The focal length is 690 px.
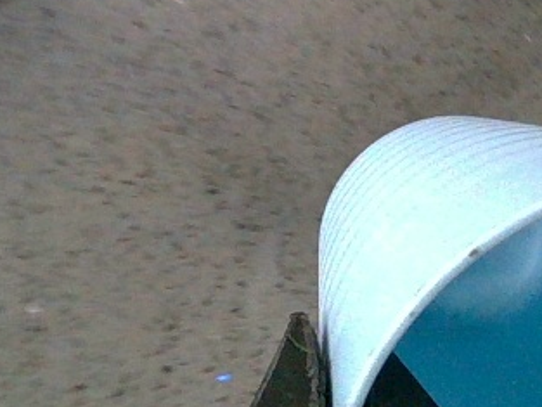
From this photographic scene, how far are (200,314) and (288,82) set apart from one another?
7.8 cm

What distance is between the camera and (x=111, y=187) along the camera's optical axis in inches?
8.30

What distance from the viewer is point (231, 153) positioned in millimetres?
217

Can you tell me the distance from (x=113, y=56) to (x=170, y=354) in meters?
0.09

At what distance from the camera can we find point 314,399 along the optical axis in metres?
0.08

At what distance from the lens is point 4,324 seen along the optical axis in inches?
7.97

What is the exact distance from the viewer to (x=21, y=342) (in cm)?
20.2

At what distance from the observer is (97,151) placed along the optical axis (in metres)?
0.21

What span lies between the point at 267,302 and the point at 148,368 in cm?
4.1

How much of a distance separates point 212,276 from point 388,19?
0.336ft

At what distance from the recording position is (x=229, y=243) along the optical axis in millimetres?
214

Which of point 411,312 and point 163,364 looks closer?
point 411,312

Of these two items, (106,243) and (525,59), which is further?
(525,59)

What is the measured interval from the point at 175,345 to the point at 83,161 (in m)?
0.06

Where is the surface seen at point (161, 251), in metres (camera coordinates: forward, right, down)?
(0.211, -0.033, 0.015)

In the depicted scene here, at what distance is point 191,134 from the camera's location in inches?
8.49

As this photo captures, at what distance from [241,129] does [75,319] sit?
7.7 cm

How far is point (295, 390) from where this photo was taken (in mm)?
81

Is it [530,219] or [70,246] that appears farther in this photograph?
[70,246]

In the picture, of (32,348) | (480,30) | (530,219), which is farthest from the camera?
(480,30)

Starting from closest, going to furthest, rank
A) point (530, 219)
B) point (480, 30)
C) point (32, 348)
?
1. point (530, 219)
2. point (32, 348)
3. point (480, 30)

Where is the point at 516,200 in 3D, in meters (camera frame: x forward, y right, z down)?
(0.076, 0.027, 0.000)

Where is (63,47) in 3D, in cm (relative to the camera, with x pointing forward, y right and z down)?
(21.3, -6.5, -4.9)
